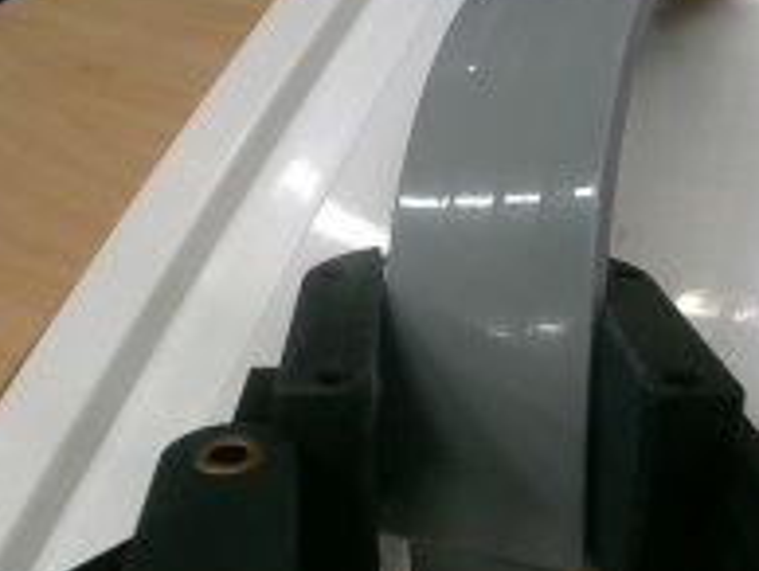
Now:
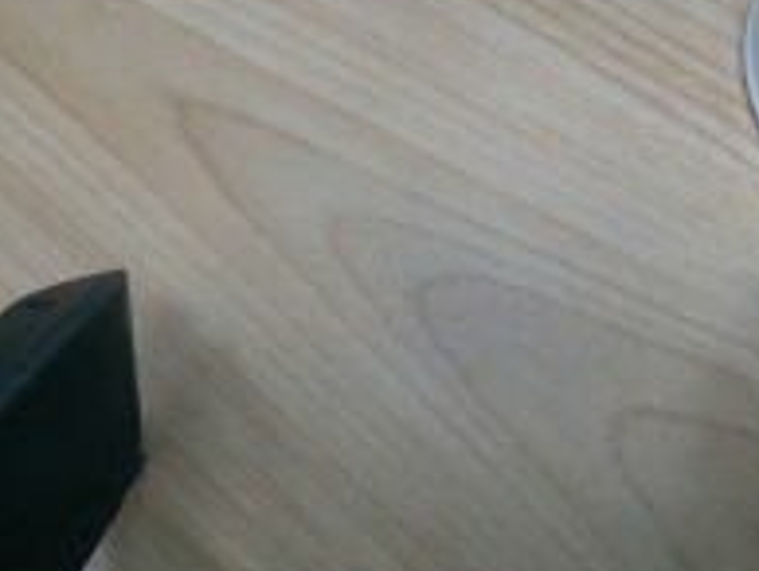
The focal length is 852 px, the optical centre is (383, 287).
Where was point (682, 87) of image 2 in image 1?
out of view
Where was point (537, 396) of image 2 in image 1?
out of view
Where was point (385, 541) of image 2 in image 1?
out of view
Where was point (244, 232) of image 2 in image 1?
out of view
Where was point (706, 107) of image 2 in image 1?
out of view
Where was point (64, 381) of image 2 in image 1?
on the gripper
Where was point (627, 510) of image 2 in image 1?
out of view
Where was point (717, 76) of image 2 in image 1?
out of view
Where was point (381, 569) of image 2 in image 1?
out of view
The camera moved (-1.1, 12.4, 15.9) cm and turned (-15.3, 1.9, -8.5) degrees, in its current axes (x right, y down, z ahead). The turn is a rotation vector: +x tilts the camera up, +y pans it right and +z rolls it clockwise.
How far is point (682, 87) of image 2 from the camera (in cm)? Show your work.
In image 1: out of view, so can't triangulate
Estimated depth ≈ 12.7 cm
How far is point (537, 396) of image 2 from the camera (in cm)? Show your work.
In image 1: out of view, so can't triangulate
Estimated depth ≈ 10.4 cm
